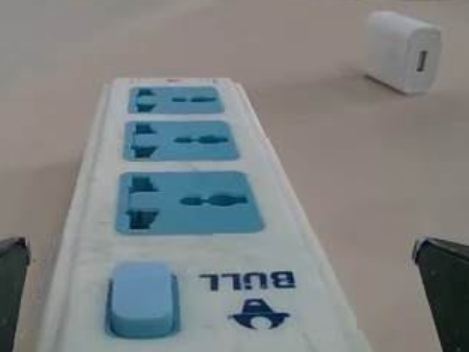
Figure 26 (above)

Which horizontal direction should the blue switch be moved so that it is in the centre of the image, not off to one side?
right
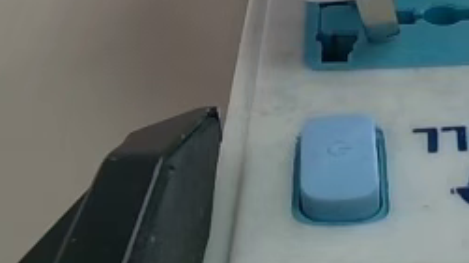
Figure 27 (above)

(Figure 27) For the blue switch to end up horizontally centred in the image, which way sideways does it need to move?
left
